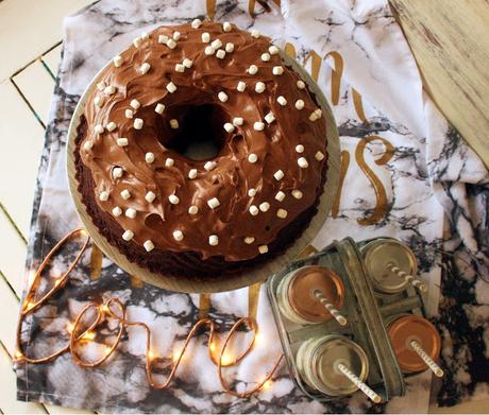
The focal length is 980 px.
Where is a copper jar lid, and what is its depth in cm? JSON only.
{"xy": [307, 289], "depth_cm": 110.5}
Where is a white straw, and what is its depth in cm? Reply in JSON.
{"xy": [359, 383], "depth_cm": 104.8}
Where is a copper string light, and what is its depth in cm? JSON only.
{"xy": [122, 322], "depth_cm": 116.9}
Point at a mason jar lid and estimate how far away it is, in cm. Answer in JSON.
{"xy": [410, 333], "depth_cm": 111.2}
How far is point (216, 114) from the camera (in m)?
1.043
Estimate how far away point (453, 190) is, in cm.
118.3
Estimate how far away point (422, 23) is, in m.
1.141
